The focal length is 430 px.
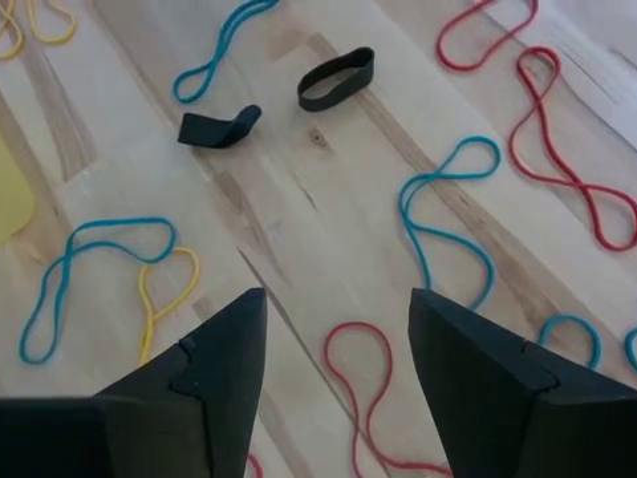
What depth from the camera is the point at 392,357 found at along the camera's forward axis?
250 mm

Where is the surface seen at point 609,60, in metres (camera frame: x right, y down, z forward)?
(0.185, -0.114, 0.279)

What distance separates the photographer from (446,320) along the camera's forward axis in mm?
87

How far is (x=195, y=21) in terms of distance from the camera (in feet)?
1.055

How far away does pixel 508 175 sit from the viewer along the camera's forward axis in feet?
0.880

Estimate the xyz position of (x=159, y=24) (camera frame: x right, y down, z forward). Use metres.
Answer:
(-0.121, -0.164, 0.325)

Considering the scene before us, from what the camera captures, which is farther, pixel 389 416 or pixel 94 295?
pixel 94 295

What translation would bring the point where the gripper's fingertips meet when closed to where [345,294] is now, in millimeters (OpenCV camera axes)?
(9, 15, 152)

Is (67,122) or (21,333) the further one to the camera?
(67,122)

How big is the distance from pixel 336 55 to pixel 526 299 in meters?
0.201

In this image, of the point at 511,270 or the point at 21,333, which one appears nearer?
the point at 511,270

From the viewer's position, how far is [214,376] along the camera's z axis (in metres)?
0.064

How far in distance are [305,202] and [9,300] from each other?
0.694 ft

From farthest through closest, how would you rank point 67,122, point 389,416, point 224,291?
point 67,122
point 224,291
point 389,416

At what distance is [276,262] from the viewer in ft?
0.889

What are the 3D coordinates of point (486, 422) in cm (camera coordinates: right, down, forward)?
(2.8, 3.0, 7.2)

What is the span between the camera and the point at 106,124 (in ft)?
1.014

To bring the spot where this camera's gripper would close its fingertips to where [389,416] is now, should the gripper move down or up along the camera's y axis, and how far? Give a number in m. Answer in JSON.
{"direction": "down", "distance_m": 0.081}

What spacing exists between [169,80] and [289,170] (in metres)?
0.118

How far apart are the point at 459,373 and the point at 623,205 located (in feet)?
0.779

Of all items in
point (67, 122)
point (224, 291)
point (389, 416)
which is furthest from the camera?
point (67, 122)

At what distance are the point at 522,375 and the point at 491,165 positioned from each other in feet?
0.753

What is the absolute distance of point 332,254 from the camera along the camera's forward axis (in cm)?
26.8

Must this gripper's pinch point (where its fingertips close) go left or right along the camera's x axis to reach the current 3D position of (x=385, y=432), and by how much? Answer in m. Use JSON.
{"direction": "right", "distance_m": 0.030}

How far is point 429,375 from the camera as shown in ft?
0.308

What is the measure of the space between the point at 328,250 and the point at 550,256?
129 mm

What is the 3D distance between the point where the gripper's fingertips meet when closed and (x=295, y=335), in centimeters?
15.6
